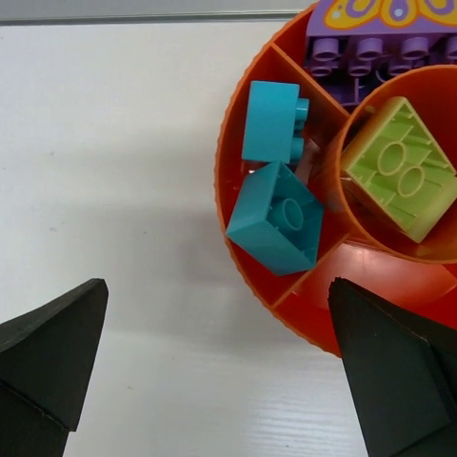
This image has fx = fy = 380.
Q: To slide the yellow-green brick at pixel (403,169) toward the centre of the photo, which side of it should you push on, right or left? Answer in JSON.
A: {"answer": "right"}
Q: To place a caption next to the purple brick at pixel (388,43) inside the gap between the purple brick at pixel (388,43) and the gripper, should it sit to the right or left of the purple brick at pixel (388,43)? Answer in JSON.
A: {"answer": "left"}
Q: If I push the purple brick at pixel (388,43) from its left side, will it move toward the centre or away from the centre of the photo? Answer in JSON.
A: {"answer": "away from the centre"}
